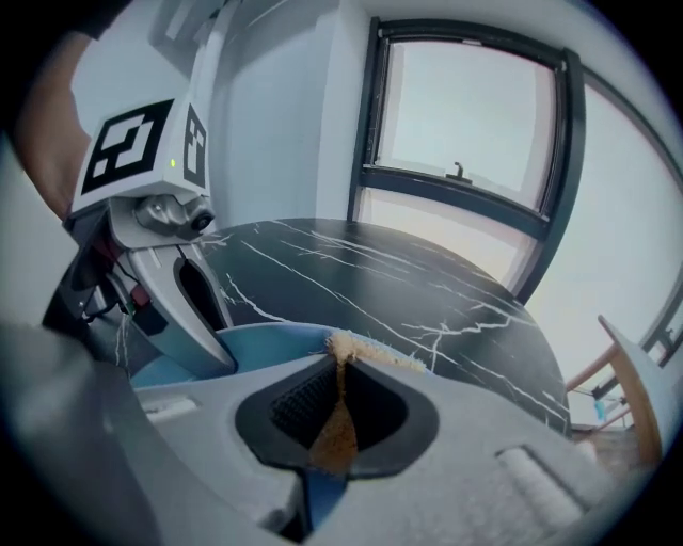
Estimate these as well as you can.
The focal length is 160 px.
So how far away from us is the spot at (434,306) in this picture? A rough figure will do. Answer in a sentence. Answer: From the viewpoint of this photo, the spot at (434,306) is 8 in away.
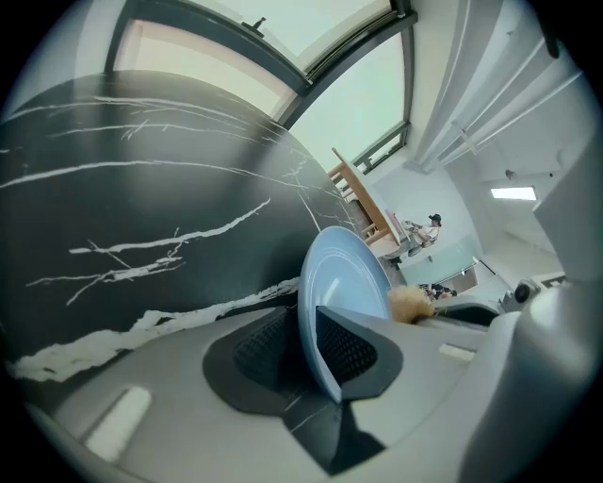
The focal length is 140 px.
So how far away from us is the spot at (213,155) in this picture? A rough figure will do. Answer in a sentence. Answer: From the viewpoint of this photo, the spot at (213,155) is 6 in away.
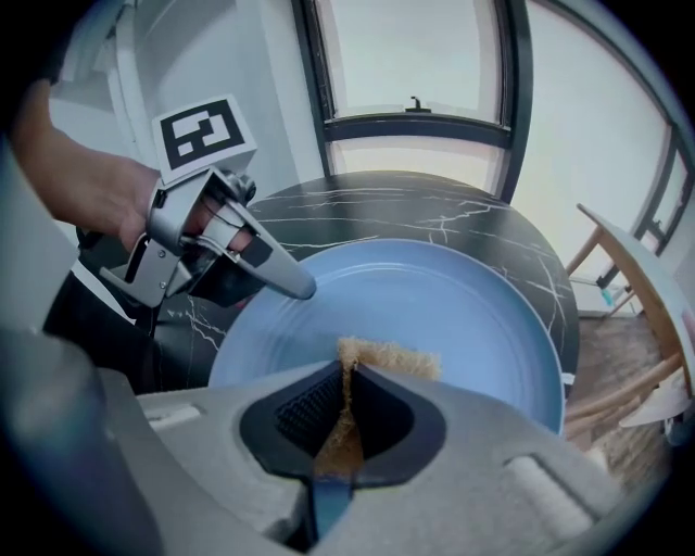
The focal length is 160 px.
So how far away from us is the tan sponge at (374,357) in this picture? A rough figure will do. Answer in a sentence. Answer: From the viewpoint of this photo, the tan sponge at (374,357) is 4 in away.
